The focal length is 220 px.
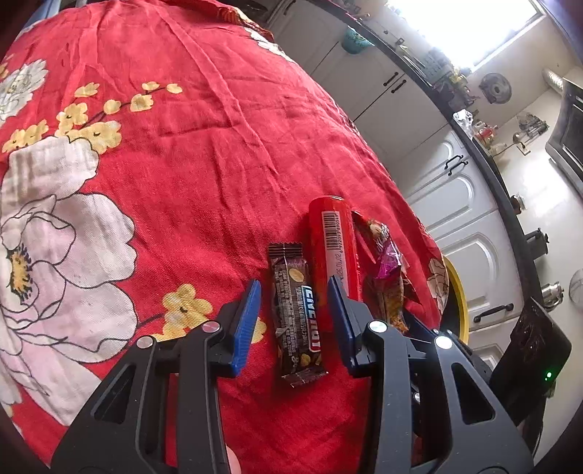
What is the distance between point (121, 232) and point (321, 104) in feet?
0.85

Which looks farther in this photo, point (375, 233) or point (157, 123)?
point (375, 233)

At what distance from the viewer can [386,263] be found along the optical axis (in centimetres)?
15.4

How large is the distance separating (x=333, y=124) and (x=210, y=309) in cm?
23.8

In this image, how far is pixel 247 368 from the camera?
9.8 cm

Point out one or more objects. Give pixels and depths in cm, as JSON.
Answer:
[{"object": "red tube", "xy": [333, 240], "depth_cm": 13.8}, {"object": "dark snack bar wrapper", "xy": [297, 317], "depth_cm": 11.6}]

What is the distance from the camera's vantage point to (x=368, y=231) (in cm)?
17.0

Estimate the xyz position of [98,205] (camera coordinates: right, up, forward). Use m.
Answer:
(-0.098, 0.013, 0.083)

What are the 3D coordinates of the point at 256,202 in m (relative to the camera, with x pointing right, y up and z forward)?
(-0.022, 0.019, 0.142)

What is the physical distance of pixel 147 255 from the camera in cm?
9.4

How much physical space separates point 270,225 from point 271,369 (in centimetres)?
8.7

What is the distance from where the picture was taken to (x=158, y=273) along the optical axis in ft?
0.31

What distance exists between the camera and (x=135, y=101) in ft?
0.37

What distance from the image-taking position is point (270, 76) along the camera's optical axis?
212 millimetres

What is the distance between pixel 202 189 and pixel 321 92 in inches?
9.83

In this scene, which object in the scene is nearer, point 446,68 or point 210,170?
point 210,170

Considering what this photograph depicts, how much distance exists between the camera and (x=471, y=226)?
24.21 inches

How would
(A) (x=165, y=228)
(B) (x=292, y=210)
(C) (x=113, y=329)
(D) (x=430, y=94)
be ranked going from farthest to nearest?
(D) (x=430, y=94) > (B) (x=292, y=210) > (A) (x=165, y=228) > (C) (x=113, y=329)
